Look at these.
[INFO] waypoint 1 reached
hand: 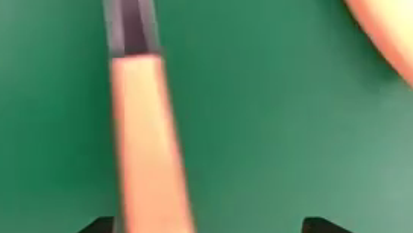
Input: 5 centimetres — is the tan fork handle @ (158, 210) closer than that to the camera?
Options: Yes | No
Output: No
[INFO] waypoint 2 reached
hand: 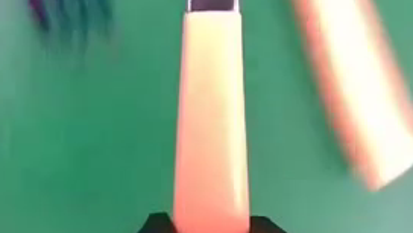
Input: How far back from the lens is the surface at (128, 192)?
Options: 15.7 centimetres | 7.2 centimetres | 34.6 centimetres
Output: 15.7 centimetres
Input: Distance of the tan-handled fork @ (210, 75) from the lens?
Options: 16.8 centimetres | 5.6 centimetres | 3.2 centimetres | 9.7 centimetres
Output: 9.7 centimetres
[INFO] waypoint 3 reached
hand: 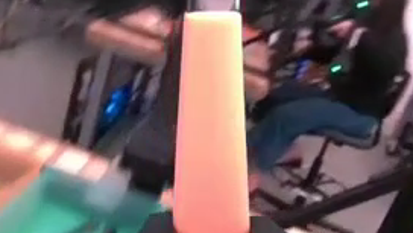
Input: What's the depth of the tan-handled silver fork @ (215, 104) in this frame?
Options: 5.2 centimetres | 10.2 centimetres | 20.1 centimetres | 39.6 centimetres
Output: 10.2 centimetres
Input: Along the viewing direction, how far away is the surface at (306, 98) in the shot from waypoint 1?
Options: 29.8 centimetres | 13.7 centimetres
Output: 13.7 centimetres
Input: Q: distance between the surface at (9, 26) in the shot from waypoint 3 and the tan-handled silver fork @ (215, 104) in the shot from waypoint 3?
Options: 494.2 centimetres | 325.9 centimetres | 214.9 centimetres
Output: 494.2 centimetres
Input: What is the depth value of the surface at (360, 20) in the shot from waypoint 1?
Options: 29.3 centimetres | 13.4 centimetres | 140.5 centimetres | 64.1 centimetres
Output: 13.4 centimetres
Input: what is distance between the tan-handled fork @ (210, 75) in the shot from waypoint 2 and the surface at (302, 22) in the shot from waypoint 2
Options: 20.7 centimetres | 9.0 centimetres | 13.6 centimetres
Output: 9.0 centimetres
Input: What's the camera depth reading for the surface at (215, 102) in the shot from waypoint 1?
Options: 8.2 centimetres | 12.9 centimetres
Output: 12.9 centimetres
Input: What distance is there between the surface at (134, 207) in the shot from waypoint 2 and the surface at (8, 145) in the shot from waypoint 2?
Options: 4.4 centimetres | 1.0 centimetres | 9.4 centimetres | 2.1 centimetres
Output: 4.4 centimetres
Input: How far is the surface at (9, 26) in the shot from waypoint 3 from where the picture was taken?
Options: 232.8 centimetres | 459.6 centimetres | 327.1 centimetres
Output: 459.6 centimetres
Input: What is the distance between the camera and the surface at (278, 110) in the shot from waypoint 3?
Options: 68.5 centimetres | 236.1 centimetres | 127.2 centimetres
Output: 236.1 centimetres
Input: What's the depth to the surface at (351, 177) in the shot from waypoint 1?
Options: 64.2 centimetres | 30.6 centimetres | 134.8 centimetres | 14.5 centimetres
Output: 14.5 centimetres
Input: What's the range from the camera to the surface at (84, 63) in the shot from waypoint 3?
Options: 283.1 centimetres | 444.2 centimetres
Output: 283.1 centimetres
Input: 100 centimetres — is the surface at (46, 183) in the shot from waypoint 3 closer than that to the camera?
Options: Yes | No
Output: Yes
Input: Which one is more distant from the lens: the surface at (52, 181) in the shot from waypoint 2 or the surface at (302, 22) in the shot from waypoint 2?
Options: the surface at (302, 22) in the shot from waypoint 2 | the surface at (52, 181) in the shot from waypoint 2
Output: the surface at (302, 22) in the shot from waypoint 2
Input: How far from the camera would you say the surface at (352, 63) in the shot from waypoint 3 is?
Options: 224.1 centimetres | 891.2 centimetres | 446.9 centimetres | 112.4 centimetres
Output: 224.1 centimetres
